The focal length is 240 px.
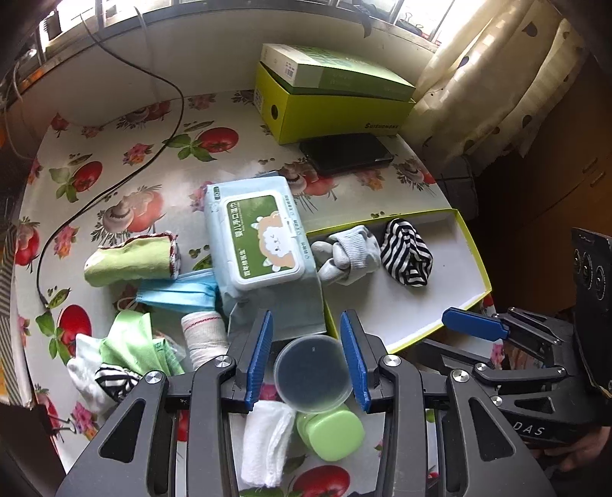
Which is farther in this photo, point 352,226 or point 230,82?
point 230,82

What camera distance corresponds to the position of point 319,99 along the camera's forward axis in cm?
28.6

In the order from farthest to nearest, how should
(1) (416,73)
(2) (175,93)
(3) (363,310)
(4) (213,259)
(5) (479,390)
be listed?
(1) (416,73), (2) (175,93), (3) (363,310), (4) (213,259), (5) (479,390)

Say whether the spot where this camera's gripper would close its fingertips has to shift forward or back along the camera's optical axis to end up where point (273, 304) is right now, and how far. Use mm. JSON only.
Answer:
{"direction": "forward", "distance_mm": 73}

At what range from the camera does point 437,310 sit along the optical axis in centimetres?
28.7

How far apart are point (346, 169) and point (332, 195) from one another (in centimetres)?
6.0

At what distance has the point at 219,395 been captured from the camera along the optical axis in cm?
6.2

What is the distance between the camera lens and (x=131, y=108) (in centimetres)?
29.9

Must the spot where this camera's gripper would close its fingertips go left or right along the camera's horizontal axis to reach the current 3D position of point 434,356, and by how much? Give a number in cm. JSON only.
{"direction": "right", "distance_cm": 8.4}

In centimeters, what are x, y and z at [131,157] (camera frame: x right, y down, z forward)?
(-28.3, -16.2, 28.3)

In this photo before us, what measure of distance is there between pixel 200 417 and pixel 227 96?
50.5cm

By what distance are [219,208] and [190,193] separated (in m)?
0.104

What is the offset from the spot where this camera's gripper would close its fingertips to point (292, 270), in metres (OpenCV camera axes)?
(-0.010, -0.023, 0.069)

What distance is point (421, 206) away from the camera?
1.195 ft

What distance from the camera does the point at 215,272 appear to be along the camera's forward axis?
0.214 meters

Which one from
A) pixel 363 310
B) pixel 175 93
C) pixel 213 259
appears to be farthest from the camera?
pixel 175 93

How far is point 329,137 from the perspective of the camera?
1.205 feet

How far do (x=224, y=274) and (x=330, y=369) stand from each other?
4.81 inches

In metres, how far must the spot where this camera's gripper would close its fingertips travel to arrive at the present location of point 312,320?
0.097

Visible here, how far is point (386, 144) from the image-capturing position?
1.363ft

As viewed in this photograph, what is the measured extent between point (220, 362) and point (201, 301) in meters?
0.142

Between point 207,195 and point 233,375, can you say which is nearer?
point 233,375

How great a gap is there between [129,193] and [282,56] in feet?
0.956

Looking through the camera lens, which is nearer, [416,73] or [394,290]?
[394,290]

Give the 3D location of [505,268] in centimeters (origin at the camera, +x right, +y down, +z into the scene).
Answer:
(88.3, 5.3, 75.1)

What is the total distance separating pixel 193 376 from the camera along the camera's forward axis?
0.075 metres

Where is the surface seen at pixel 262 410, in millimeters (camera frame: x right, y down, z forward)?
(-39, 147, 187)
